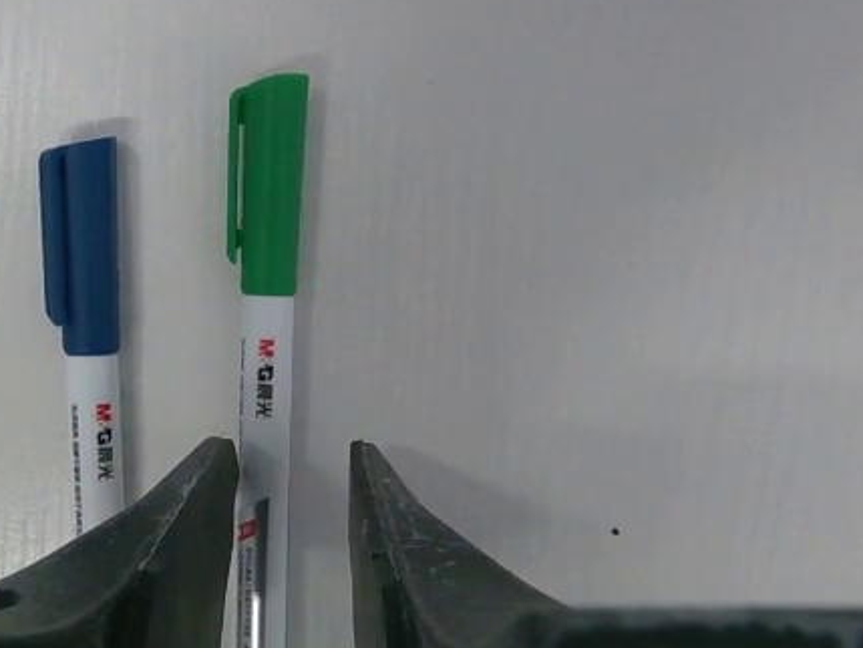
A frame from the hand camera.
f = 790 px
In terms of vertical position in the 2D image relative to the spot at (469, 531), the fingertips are further up.
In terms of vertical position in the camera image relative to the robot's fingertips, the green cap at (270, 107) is further up.
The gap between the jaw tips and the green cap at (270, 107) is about 6.8cm.
